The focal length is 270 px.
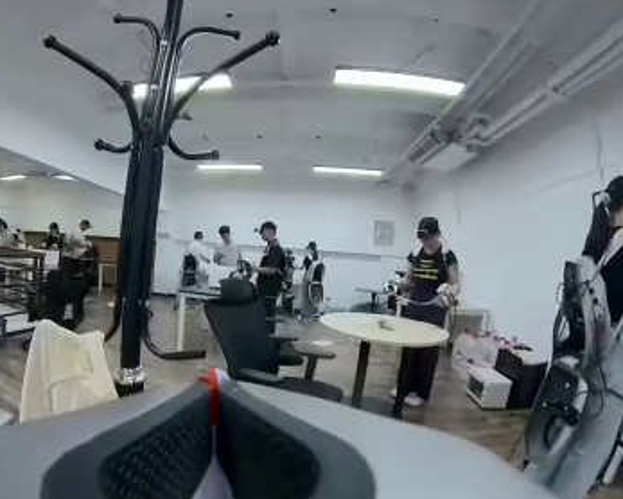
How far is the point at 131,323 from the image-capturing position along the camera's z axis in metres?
0.345

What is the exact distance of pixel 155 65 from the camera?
0.345 m

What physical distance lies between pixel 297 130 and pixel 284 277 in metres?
2.679

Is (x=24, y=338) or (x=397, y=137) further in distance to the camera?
(x=397, y=137)

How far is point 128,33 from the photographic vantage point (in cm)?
201.7

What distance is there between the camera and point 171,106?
1.207 feet

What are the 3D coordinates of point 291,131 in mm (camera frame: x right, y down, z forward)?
(-271, -2065, 4616)

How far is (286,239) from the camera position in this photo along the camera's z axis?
5812mm

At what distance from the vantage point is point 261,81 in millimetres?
3232

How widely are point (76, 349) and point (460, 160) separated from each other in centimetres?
483.3

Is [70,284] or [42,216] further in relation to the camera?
[42,216]

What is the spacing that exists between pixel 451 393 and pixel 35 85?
5.750m

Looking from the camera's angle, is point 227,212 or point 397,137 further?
point 227,212

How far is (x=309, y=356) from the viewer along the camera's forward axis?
66.12 inches

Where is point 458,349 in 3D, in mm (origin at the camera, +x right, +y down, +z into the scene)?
(1918, 1225, 3396)

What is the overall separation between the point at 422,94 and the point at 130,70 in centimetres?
385.7

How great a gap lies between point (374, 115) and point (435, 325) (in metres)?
3.170

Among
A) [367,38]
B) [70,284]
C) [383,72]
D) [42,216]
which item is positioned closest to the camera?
[70,284]

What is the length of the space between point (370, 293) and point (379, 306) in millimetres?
327

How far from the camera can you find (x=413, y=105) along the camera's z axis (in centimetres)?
362.2

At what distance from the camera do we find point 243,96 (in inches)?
137.88

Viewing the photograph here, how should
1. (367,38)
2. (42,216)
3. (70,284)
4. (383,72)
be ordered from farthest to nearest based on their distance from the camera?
1. (42,216)
2. (367,38)
3. (383,72)
4. (70,284)

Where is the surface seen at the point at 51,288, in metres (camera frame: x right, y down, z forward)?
(-2.253, 0.370, 1.651)
